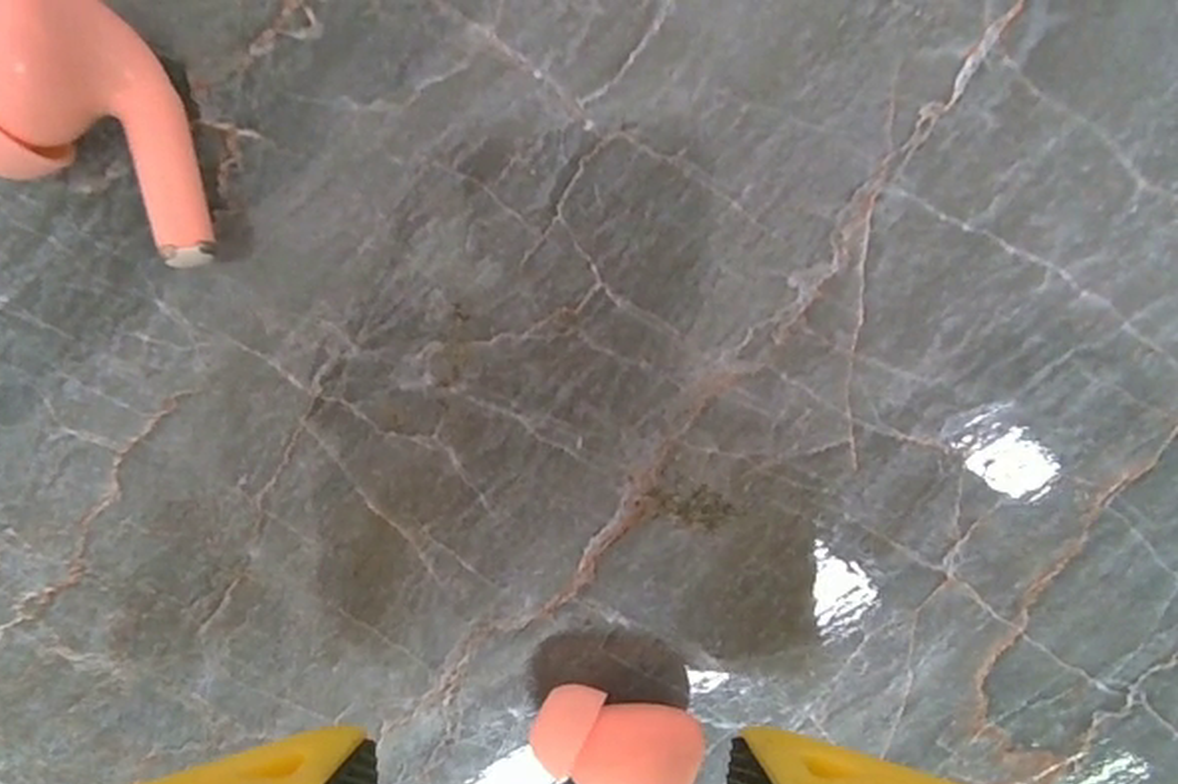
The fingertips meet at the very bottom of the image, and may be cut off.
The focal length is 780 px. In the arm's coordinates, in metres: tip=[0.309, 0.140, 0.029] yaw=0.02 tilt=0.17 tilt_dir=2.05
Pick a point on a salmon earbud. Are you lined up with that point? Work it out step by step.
Salmon earbud: at (610, 767)
Going straight down, the gripper lands at: (559, 703)
Error right in the image: about 0.008 m
Error up in the image: about -0.006 m
Image right, in the arm's axes = (cos(yaw), sin(yaw)) = (cos(0.02), sin(0.02)) = (1.000, 0.020)
Image up, in the arm's axes = (-sin(yaw), cos(yaw)) = (-0.020, 1.000)
Move = error right * image right + error up * image up = 0.008 * (1.000, 0.020) + (-0.006) * (-0.020, 1.000) = (0.008, -0.006) m
New position = tip + move = (0.309, 0.140) + (0.008, -0.006) = (0.317, 0.134) m
Length of the move = sqrt(0.008^2 + (-0.006)^2) = 0.010 m
Lined up (within 0.02 m)? 0.010 < 0.02, so yes
